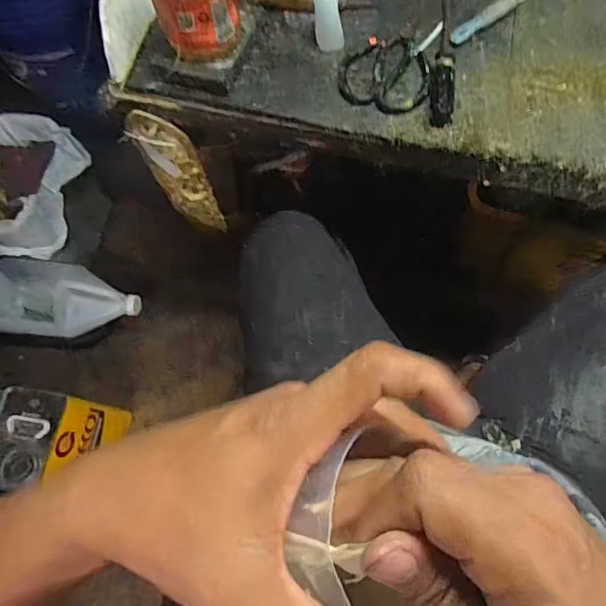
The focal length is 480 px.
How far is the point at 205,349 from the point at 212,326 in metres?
0.053

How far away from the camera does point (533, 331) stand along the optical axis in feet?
1.763

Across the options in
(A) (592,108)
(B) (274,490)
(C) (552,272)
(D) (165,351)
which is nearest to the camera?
(B) (274,490)

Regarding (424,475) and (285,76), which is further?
(285,76)

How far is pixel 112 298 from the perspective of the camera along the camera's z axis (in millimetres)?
1036

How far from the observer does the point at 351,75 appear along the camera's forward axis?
54.9cm

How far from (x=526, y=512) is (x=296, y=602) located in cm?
8.5

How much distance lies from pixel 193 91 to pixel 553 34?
41.4cm

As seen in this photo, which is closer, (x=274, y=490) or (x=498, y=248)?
(x=274, y=490)

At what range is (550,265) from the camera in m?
0.856

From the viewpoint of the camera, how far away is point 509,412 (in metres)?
0.465

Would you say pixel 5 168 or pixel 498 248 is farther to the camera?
pixel 5 168

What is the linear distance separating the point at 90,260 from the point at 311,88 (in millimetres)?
839

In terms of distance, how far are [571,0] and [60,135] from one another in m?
0.909

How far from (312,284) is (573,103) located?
1.153 feet

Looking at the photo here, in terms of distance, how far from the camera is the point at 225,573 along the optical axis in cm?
16.8

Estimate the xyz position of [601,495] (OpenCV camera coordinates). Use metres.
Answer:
(0.278, 0.179, 0.398)

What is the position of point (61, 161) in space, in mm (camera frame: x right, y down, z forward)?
(-440, -266, 1004)

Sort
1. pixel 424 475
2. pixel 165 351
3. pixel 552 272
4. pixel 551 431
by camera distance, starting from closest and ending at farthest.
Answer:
pixel 424 475, pixel 551 431, pixel 552 272, pixel 165 351

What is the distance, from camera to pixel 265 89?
0.552 meters

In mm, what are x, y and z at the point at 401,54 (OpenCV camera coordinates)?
(118, -285, 546)

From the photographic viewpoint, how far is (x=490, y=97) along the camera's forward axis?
504mm

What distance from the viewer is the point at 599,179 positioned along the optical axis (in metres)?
0.464
